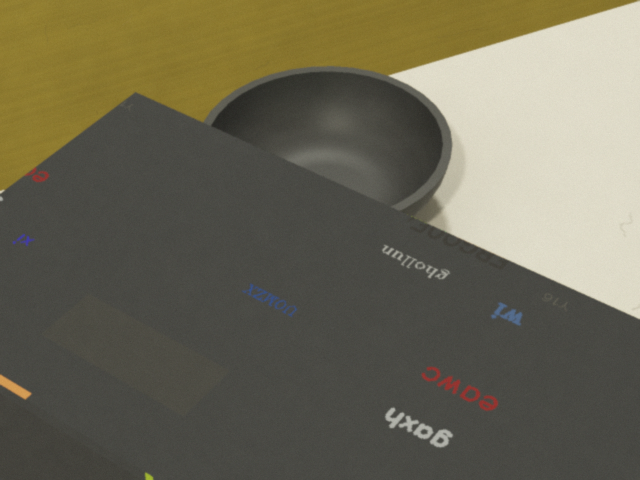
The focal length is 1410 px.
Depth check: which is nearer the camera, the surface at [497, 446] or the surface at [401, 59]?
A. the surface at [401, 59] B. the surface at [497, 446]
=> B
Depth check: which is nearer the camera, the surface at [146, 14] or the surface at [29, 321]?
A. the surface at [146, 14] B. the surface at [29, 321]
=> B
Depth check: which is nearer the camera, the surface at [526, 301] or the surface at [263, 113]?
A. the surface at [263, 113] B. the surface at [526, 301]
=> B
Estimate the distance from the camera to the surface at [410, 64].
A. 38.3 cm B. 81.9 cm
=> B
